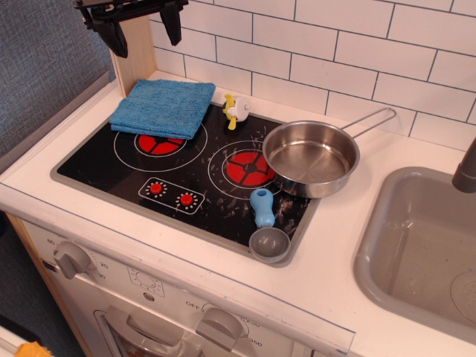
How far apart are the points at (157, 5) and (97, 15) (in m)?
0.056
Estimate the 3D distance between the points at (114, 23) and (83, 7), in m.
0.032
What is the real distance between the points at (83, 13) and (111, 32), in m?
0.029
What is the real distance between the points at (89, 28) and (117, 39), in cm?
2.7
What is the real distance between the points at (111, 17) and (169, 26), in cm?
5.6
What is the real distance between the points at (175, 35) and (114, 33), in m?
0.059
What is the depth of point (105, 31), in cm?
43.1
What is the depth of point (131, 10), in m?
0.428
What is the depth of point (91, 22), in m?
0.431
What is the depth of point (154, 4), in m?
0.428
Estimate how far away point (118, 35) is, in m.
0.453
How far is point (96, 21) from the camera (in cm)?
42.3
